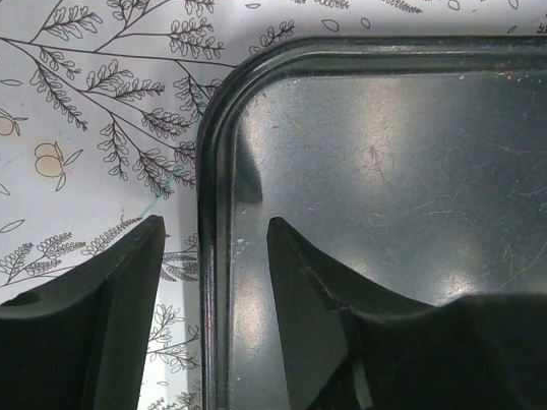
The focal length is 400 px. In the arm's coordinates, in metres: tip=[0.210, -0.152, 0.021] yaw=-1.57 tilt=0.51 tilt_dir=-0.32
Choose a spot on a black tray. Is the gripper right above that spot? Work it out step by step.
Black tray: at (384, 179)
Going straight down, the gripper lands at: (210, 212)
Error right in the image ≈ 0.075 m
Error up in the image ≈ 0.009 m
Image right, in the arm's axes = (cos(yaw), sin(yaw)) = (cos(-1.57), sin(-1.57)) = (0.001, -1.000)
Image up, in the arm's axes = (-sin(yaw), cos(yaw)) = (1.000, 0.001)
Move = error right × image right + error up × image up = 0.075 × (0.001, -1.000) + 0.009 × (1.000, 0.001) = (0.009, -0.075) m
New position = tip + move = (0.210, -0.152) + (0.009, -0.075) = (0.219, -0.227) m
Distance to move = √(0.009² + (-0.075)²) = 0.076 m
Lined up (within 0.02 m)? 0.076 ≥ 0.02, so no
